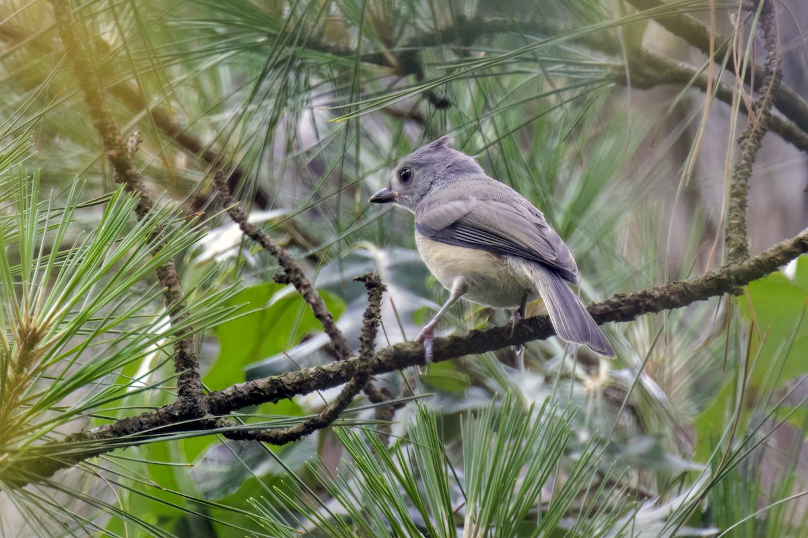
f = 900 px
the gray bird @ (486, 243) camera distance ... 432 millimetres
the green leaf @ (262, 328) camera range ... 445 millimetres
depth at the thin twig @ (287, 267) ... 389 millimetres
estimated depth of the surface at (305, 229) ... 531 millimetres
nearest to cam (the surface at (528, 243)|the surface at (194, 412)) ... the surface at (194, 412)
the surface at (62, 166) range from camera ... 478 millimetres
